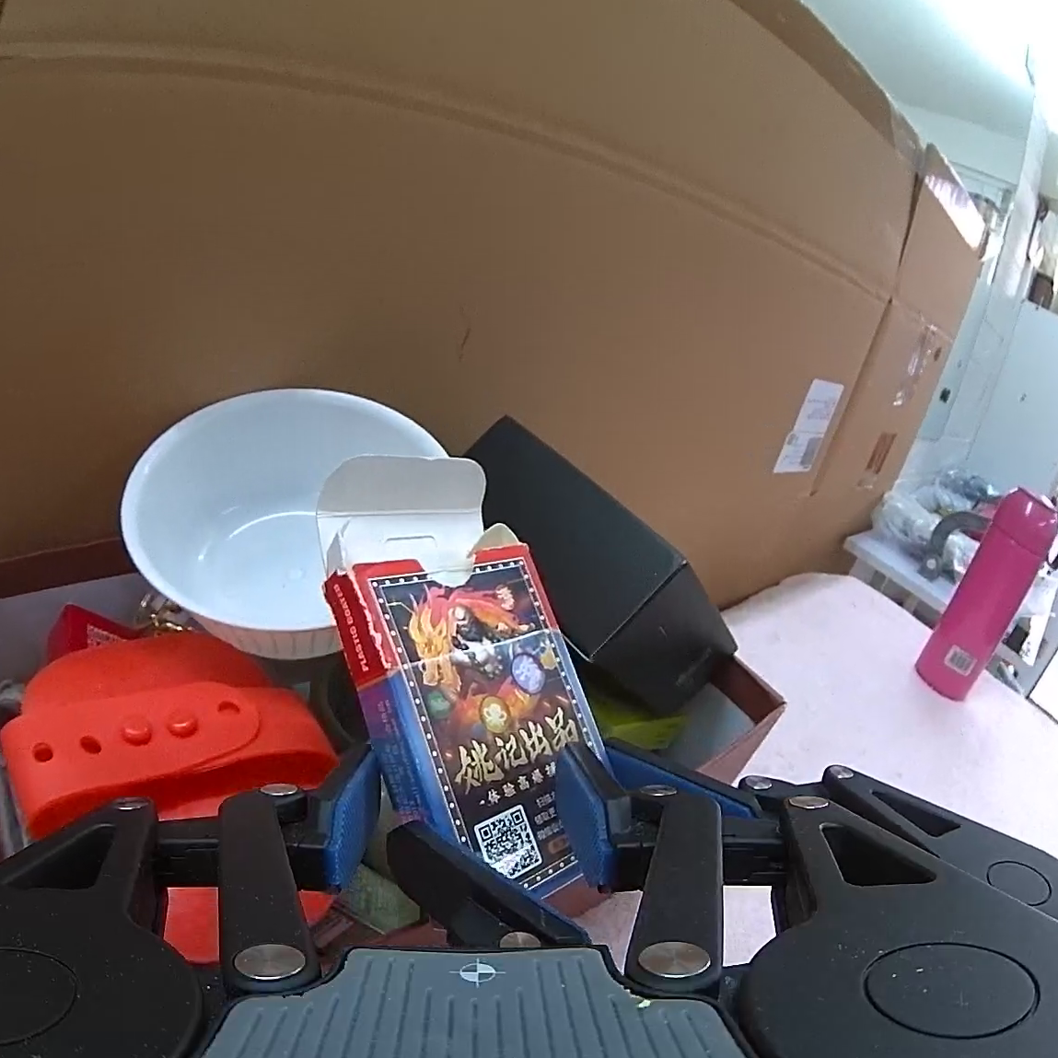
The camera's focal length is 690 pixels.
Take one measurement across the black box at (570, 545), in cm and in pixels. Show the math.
Real size ≈ 13.3 cm
Opposite edges: (471, 446), (705, 680)
Size in pixels = √((705 - 471)² + (680 - 446)²) = 331 px
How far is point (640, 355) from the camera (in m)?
0.367
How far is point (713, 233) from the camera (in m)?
0.343
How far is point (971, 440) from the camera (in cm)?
107.0
